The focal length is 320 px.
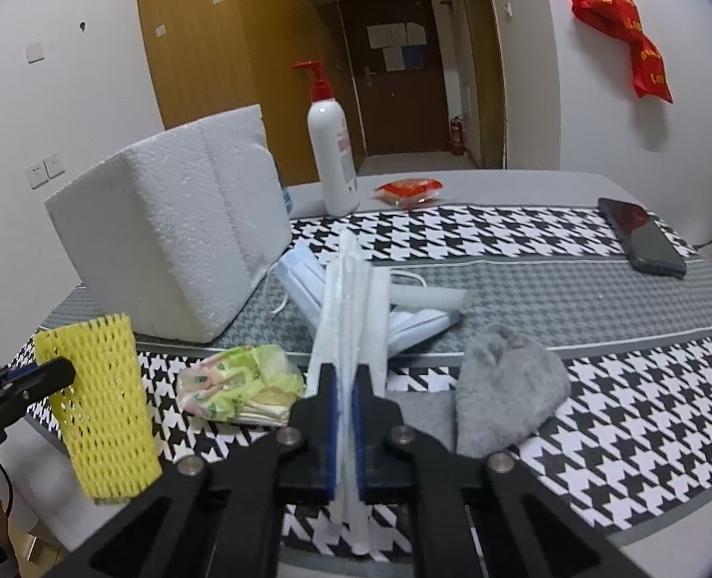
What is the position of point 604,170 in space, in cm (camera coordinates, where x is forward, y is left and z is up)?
(100.4, -108.9, 51.5)

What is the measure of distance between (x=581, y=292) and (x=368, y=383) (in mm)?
214

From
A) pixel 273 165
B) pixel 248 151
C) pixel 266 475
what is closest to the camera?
pixel 266 475

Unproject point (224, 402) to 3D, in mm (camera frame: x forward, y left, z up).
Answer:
(156, 72, -62)

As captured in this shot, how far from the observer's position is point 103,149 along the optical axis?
95.9 centimetres

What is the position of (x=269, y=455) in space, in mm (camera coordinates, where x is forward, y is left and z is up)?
(69, 21, -41)

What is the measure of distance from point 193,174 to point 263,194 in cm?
10.0

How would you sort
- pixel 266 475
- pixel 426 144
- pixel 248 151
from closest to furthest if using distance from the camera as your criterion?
pixel 266 475 → pixel 248 151 → pixel 426 144

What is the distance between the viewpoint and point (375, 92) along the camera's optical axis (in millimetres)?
3235

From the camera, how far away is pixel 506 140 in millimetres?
1747

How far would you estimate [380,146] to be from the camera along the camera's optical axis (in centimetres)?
363.8

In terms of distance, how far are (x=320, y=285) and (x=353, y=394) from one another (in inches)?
3.58

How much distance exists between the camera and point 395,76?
3082mm

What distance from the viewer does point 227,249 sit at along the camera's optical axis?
243 mm

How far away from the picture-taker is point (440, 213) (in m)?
0.360

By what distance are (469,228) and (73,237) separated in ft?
1.289

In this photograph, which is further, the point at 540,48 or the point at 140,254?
the point at 540,48

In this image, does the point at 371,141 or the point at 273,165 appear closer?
the point at 273,165

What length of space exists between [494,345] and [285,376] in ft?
0.372

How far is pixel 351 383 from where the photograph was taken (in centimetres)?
11.3

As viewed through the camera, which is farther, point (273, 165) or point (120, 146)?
point (120, 146)

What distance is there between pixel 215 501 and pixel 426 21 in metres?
4.051

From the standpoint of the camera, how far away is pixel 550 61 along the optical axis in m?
0.867
